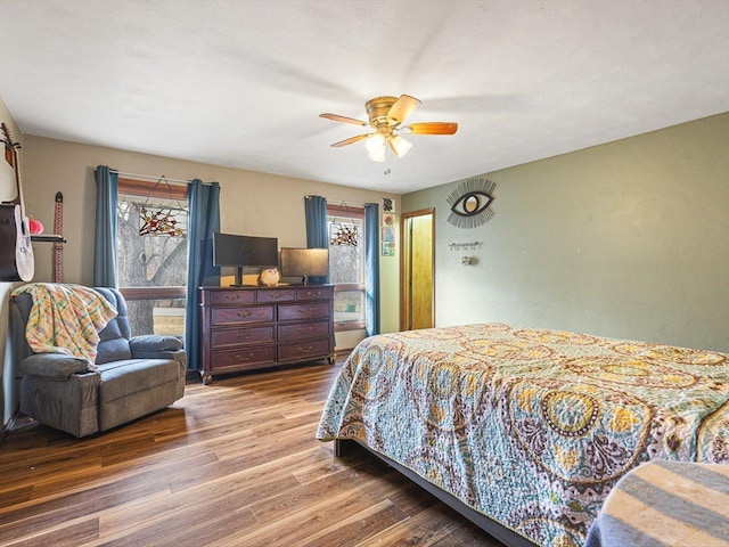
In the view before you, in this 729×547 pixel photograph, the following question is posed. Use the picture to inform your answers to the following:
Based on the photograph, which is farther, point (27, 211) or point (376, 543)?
point (27, 211)

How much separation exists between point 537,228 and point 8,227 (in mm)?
4491

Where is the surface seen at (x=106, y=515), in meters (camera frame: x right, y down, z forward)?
(-1.27, 1.19, 1.92)

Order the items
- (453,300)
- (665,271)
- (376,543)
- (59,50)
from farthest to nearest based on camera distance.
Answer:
(453,300)
(665,271)
(59,50)
(376,543)

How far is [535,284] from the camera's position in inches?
171

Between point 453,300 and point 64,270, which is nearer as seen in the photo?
point 64,270

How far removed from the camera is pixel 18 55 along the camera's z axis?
2.24 m

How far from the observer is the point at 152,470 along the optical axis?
2346 millimetres

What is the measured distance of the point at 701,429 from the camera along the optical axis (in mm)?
1174

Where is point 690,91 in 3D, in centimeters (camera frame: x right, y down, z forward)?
(222, -124, 266)

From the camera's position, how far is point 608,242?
375cm

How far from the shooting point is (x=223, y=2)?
1.79 meters

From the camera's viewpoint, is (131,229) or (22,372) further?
(131,229)

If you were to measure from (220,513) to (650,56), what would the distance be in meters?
3.38

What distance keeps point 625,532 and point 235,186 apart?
4.77 metres

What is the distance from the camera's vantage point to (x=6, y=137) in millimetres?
2775

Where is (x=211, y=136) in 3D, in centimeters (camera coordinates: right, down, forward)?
(-140, -125, 356)

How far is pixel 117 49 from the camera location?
2172mm

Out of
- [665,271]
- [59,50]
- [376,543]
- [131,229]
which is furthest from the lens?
[131,229]

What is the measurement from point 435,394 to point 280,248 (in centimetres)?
348

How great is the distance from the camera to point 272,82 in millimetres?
2537

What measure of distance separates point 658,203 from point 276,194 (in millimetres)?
4044

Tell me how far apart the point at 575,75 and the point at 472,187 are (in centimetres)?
262
